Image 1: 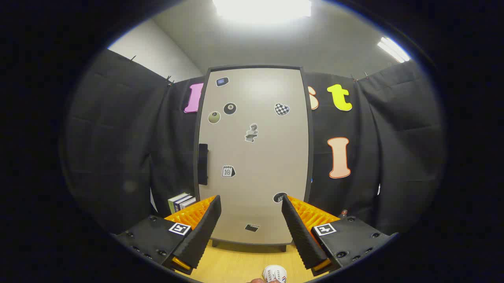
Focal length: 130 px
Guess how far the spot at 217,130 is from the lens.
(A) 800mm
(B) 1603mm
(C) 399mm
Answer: (C) 399mm
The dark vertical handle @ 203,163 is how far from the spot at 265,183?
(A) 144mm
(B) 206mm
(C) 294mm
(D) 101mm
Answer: (B) 206mm
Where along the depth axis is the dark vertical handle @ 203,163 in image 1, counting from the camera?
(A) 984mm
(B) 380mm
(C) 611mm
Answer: (B) 380mm
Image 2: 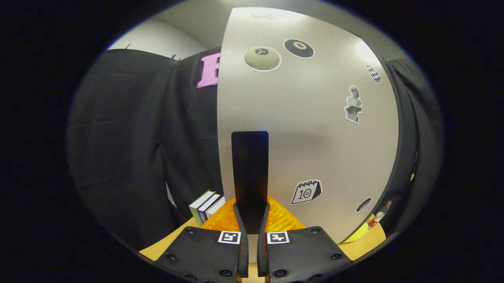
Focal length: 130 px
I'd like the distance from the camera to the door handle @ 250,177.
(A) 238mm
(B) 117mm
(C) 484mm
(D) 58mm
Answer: (B) 117mm
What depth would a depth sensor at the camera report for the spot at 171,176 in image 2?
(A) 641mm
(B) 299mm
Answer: (A) 641mm
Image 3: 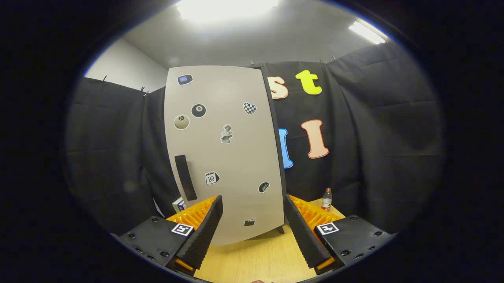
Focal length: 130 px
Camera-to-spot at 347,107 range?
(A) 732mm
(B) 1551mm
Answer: (A) 732mm
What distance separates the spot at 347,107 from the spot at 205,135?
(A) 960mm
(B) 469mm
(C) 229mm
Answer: (A) 960mm
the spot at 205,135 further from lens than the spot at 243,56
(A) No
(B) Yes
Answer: (A) No
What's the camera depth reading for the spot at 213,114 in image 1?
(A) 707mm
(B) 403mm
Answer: (B) 403mm
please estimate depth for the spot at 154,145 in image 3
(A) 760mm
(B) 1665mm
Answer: (A) 760mm
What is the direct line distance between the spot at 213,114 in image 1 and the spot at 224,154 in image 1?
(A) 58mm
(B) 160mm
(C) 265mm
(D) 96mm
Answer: (B) 160mm
